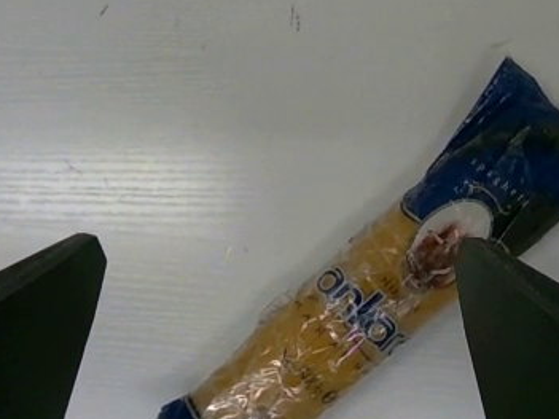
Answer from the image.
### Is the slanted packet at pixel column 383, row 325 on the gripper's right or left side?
right

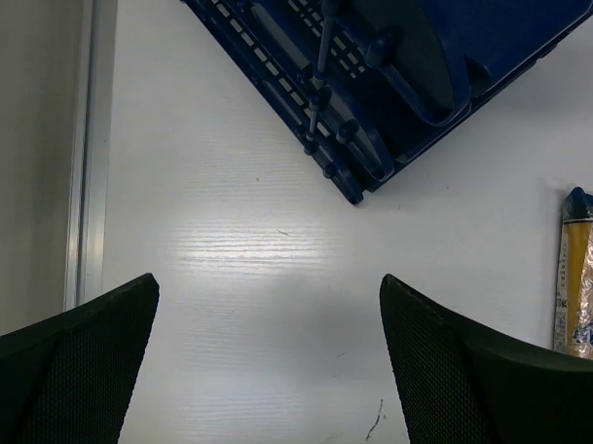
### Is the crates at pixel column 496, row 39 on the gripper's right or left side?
right

